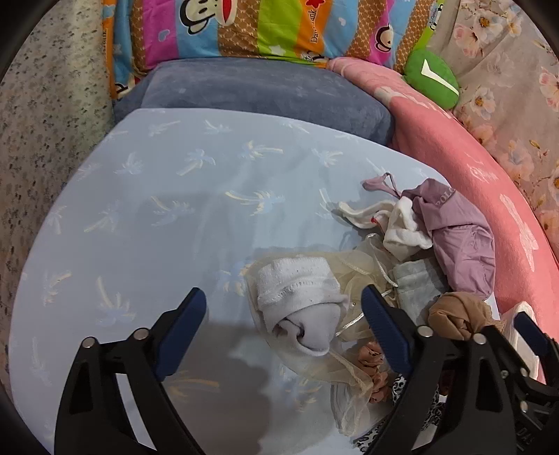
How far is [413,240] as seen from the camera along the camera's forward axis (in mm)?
154

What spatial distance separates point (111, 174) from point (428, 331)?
323mm

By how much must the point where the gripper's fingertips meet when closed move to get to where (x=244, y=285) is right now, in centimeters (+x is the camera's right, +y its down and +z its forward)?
(-3.1, 1.0, 3.3)

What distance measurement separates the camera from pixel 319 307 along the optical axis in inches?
4.53

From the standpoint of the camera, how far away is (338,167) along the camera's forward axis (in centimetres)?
27.5

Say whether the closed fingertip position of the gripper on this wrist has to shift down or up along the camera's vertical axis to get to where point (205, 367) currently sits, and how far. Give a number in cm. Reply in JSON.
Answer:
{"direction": "down", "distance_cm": 6.2}

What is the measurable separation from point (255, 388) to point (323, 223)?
16.3 cm

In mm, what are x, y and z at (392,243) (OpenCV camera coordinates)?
(91, 12, 164)

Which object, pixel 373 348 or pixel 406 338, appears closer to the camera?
pixel 406 338

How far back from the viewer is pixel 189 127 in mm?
275

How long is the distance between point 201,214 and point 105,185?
0.462 ft

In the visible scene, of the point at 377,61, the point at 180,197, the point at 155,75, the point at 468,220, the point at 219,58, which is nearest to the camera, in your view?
the point at 468,220

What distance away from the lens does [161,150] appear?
0.24 metres

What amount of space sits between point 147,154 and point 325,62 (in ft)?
2.85

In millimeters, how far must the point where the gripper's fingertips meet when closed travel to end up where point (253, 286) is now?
43

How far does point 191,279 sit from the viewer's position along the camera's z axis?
0.512 feet

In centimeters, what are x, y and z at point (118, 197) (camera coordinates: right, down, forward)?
(-18.2, -3.5, 18.2)

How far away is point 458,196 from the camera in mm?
138

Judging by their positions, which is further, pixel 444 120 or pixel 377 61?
pixel 377 61

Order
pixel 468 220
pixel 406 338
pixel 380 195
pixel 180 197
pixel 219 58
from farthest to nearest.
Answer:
pixel 219 58
pixel 380 195
pixel 180 197
pixel 468 220
pixel 406 338

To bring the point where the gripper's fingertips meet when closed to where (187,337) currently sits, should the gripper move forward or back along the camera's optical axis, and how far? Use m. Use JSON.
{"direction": "back", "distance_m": 0.048}

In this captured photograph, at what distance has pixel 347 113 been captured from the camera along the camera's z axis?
51.9 centimetres

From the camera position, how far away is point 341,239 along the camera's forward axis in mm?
208

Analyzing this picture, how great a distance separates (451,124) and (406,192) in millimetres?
779

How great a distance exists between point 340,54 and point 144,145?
0.89 m

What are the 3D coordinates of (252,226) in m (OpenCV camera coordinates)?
(-0.030, -0.002, 0.196)
